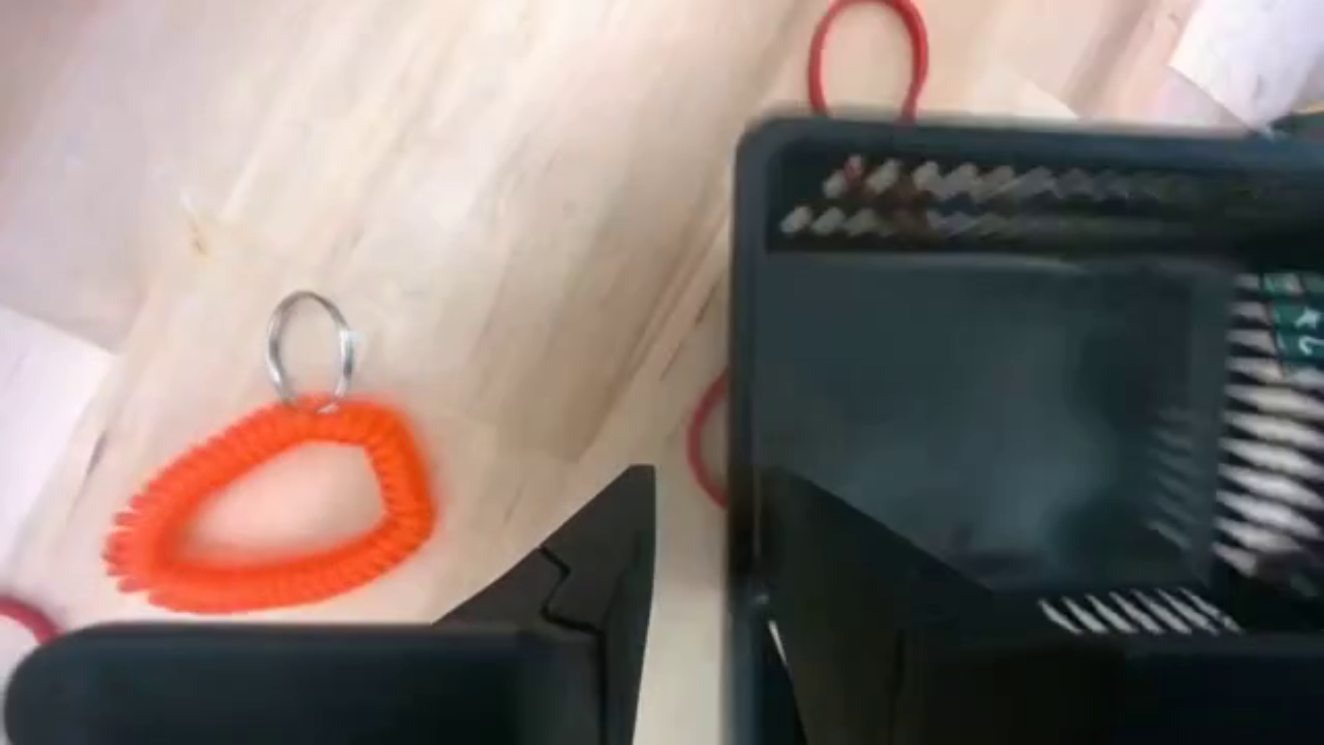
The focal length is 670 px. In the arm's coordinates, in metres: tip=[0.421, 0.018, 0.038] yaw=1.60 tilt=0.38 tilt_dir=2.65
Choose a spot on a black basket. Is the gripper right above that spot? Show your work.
Black basket: pixel (1027, 383)
Where the gripper would land: (660, 451)
Offset right in the image: about 0.092 m
Offset up in the image: about 0.015 m
Image right, in the arm's axes = (cos(yaw), sin(yaw)) = (cos(1.60), sin(1.60)) = (-0.029, 1.000)
Image up, in the arm's axes = (-sin(yaw), cos(yaw)) = (-1.000, -0.029)
Move = offset right * image right + offset up * image up = 0.092 * (-0.029, 1.000) + 0.015 * (-1.000, -0.029) = (-0.018, 0.092) m
New position = tip + move = (0.421, 0.018) + (-0.018, 0.092) = (0.403, 0.110) m
Distance to move = sqrt((-0.018)^2 + 0.092^2) = 0.094 m
Lined up (within 0.02 m)? 0.094 >= 0.02, so no
